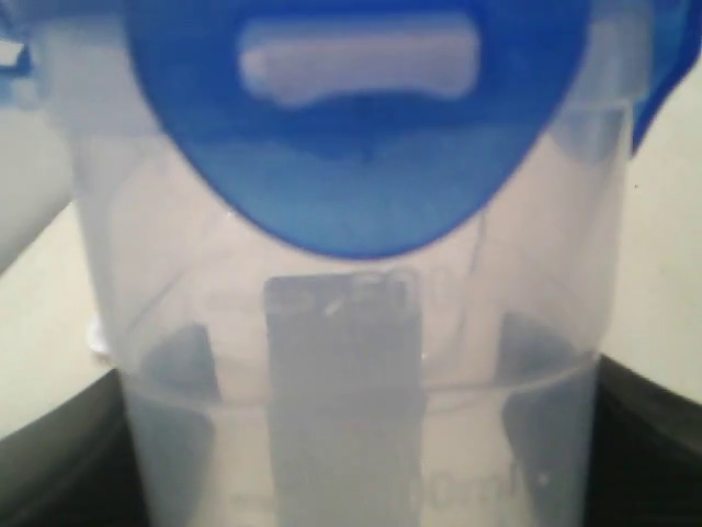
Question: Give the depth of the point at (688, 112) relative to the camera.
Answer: 37 centimeters

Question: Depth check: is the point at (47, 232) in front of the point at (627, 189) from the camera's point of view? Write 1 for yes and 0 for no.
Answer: 0

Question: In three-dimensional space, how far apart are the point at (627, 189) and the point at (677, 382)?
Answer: 14 centimeters

